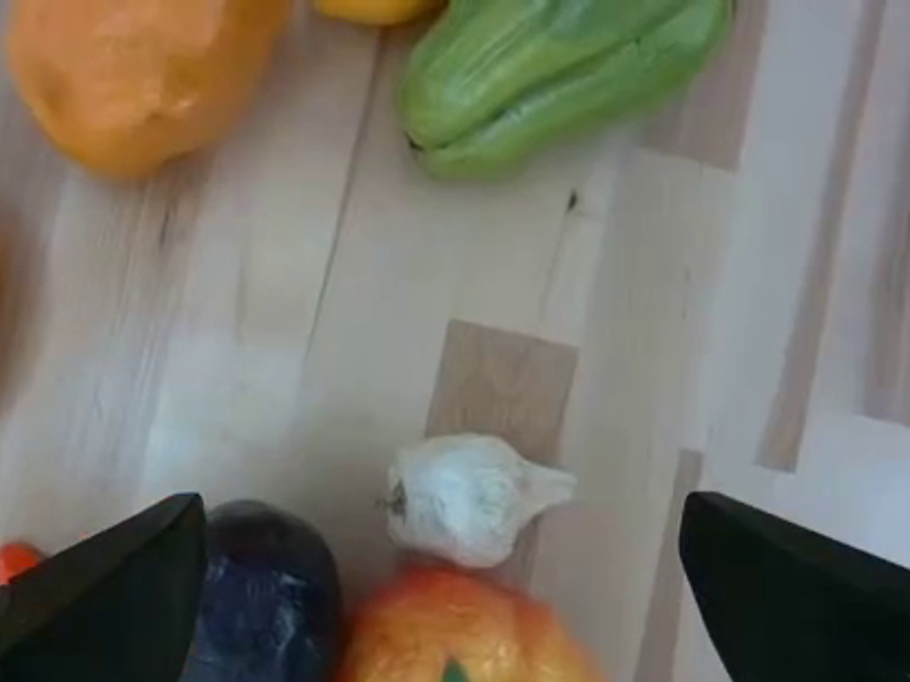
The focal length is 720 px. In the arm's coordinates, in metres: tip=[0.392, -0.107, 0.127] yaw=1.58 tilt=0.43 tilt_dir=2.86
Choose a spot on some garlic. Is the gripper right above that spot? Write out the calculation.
Garlic: at (472, 497)
Where the gripper would land: (360, 488)
Gap right in the image ≈ 0.027 m
Gap up in the image ≈ 0.000 m
Image right, in the arm's axes = (cos(yaw), sin(yaw)) = (cos(1.58), sin(1.58)) = (-0.009, 1.000)
Image up, in the arm's axes = (-sin(yaw), cos(yaw)) = (-1.000, -0.009)
Move = gap right × image right + gap up × image up = 0.027 × (-0.009, 1.000) + 0.000 × (-1.000, -0.009) = (0.000, 0.027) m
Goal = tip + move = (0.392, -0.107) + (0.000, 0.027) = (0.392, -0.080) m
Distance to move = √(0.000² + 0.027²) = 0.027 m
Lined up (within 0.02 m)? 0.027 ≥ 0.02, so no
